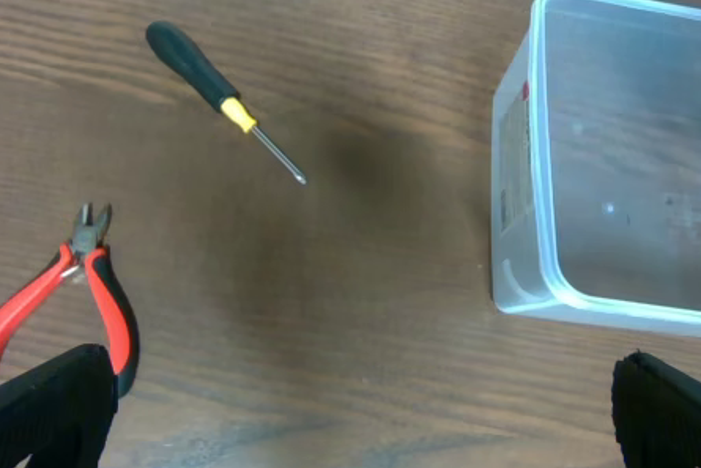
By how much should the gripper move forward to bring its tips level with the container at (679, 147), in millimetres? A rough figure will do. Return JSON.
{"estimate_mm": 288}
From the wrist cam's point of view, where is the black-and-yellow screwdriver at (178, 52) relative to the gripper's aim, horizontally and vertically, in millimetres? A rough figure will do. Return JSON. Use signs: + is left and up.
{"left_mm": 126, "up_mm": 8}
Is the gripper to the left of the container in the image? Return JSON.
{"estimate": true}
find the forward offset of the black-and-yellow screwdriver from the fingertips along the tool axis
Give it in millimetres. A rough figure will do. Return JSON.
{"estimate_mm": 280}
